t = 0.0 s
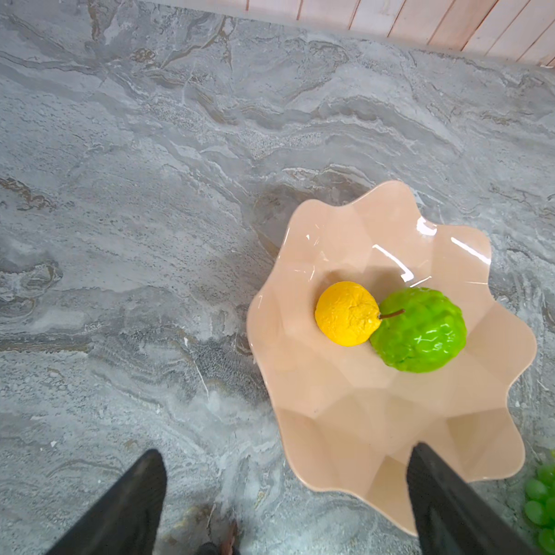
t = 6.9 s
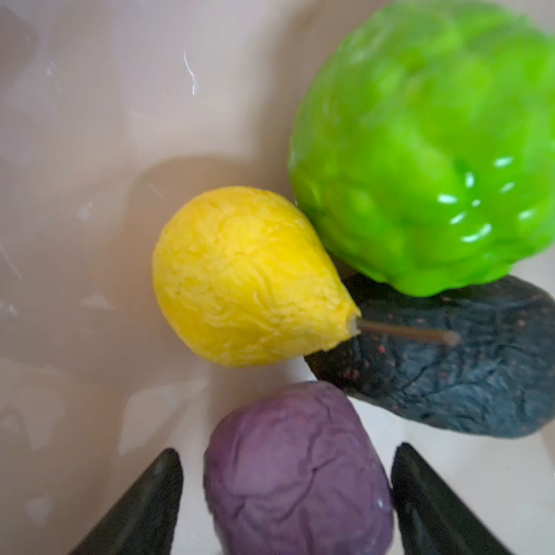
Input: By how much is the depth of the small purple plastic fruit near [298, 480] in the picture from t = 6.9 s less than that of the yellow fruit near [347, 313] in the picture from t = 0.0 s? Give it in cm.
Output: 17.4 cm
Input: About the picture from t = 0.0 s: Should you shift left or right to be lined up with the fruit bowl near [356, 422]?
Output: right
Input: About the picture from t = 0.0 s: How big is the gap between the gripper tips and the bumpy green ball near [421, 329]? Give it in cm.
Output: 18.6 cm
